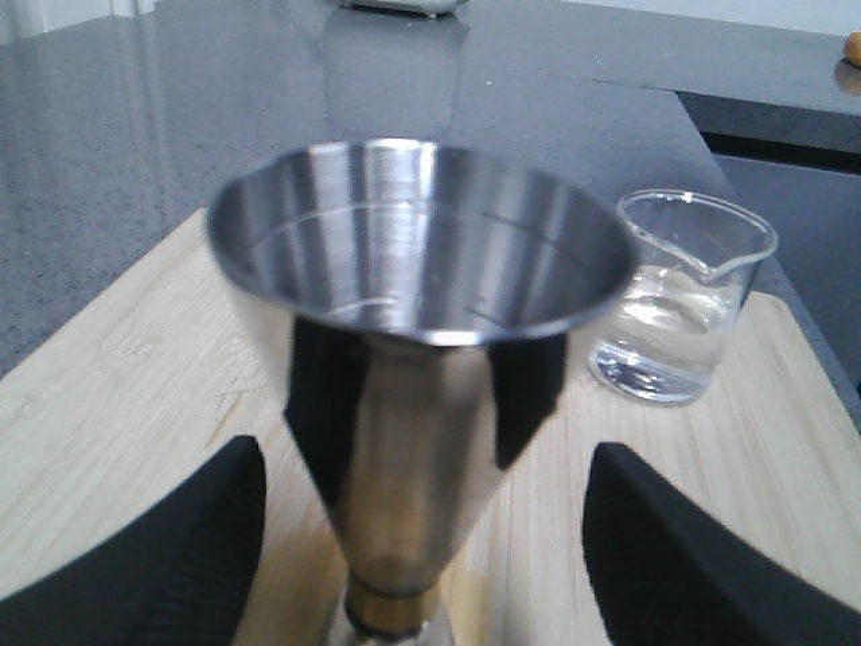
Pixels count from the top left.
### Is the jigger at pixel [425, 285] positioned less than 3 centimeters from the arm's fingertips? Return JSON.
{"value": false}

